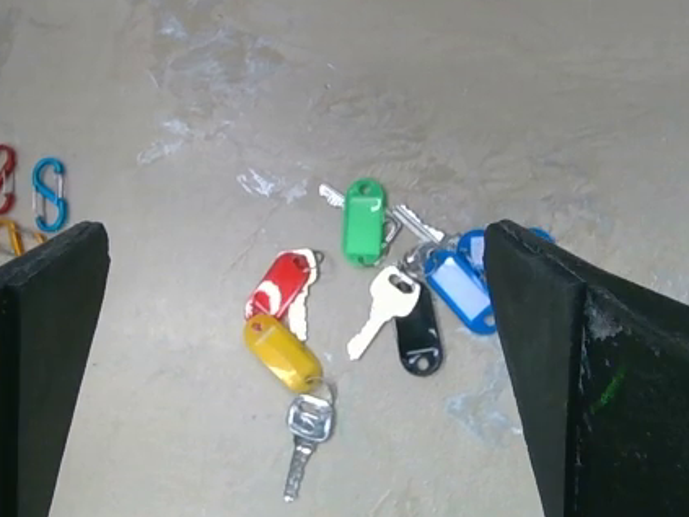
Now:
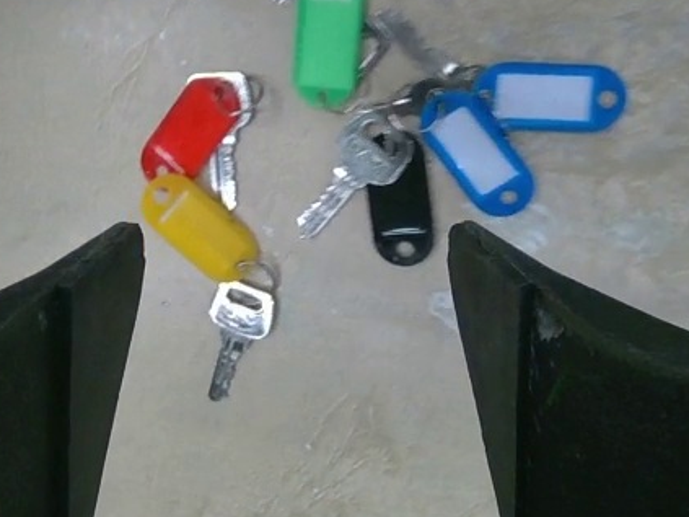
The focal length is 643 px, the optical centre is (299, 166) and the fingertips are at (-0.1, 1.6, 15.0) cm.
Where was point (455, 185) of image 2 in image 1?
[452, 314]
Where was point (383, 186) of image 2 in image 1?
[404, 317]
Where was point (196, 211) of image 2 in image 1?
[278, 340]
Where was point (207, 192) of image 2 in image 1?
[286, 327]
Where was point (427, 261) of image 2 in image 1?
[440, 372]
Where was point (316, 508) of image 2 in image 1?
out of view
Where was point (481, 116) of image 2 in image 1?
[462, 263]
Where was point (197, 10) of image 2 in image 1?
[285, 214]
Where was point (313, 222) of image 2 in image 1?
[358, 346]
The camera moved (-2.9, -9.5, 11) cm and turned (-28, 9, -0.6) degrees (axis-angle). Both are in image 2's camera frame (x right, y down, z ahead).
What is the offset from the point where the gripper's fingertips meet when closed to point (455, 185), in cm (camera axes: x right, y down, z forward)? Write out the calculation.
In image 1: (452, 314)
Lens distortion: small
Corrected for the turn = (452, 314) rotated by (28, -9, 0.6) degrees = (347, -6)
Disparity in y = -6 − 185 = -191 px
Pixels from centre = -6 − 166 = -172 px
Depth = (focal length × move down − pixels from centre × move ahead) ÷ disparity = (643 × (-9.5) − (-172) × 11) ÷ (-191) = (-6108.5 − (-1892)) ÷ (-191) = -4216.5 ÷ (-191) = 22.1 cm
Right of the camera = (x − centre x) × depth ÷ focal length = (455 − 299) × 22.1 ÷ 643 = 5.4 cm
Down from the camera = (y − centre y) × depth ÷ focal length = (185 − 166) × 22.1 ÷ 643 = 0.7 cm
Offset = (right, down, depth) − fingertips = (5.4, 0.7, 22.1) − (-0.1, 1.6, 15.0) = (5.5, -0.9, 7.1) cm
If I closed now, would that point be between the fingertips? no
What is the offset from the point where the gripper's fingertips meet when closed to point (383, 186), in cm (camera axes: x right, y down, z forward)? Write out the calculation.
In image 1: (404, 317)
Lens distortion: small
Corrected for the turn = (404, 317) rotated by (28, -9, 0.6) degrees = (301, -4)
Disparity in y = -4 − 186 = -190 px
Pixels from centre = -4 − 166 = -170 px
Depth = (focal length × move down − pixels from centre × move ahead) ÷ disparity = (643 × (-9.5) − (-170) × 11) ÷ (-190) = (-6108.5 − (-1870)) ÷ (-190) = -4238.5 ÷ (-190) = 22.3 cm
Right of the camera = (x − centre x) × depth ÷ focal length = (383 − 299) × 22.3 ÷ 643 = 2.9 cm
Down from the camera = (y − centre y) × depth ÷ focal length = (186 − 166) × 22.3 ÷ 643 = 0.7 cm
Offset = (right, down, depth) − fingertips = (2.9, 0.7, 22.3) − (-0.1, 1.6, 15.0) = (3.0, -0.9, 7.3) cm
If I closed now, would that point be between the fingertips? no
